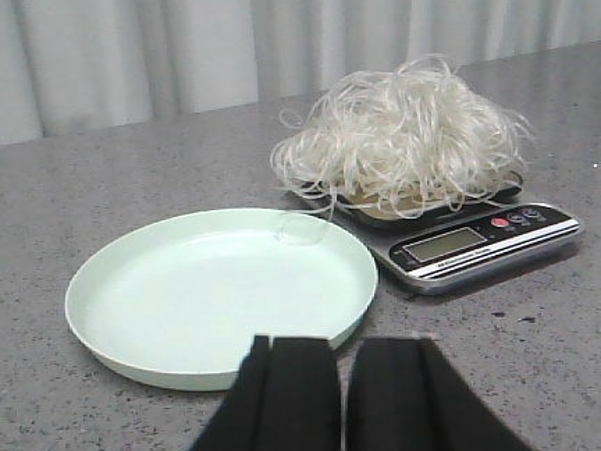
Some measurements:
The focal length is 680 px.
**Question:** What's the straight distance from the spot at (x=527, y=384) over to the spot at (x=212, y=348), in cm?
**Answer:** 17.1

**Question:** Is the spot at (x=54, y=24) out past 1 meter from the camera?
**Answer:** No

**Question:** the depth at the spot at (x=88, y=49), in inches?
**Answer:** 28.6

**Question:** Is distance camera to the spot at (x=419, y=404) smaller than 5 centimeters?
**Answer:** No

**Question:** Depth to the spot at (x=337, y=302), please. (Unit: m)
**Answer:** 0.413

